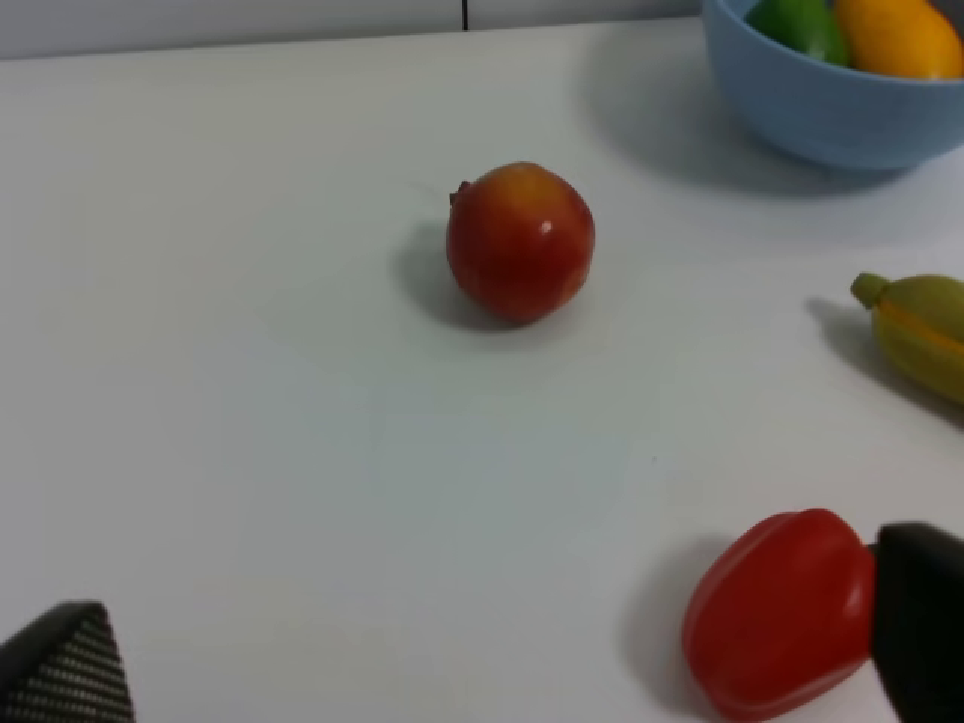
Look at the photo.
(1) Taking the apple as the reference point, is the bowl at (836, 113) to the right or to the left in the picture? Format: JSON
Solution: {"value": "right"}
(2) In the image, should the apple move up or down to reach the bowl at (836, 113)? Format: JSON
Solution: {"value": "up"}
(3) Is the apple more than 10 cm wide from edge to edge? Format: JSON
Solution: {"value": false}
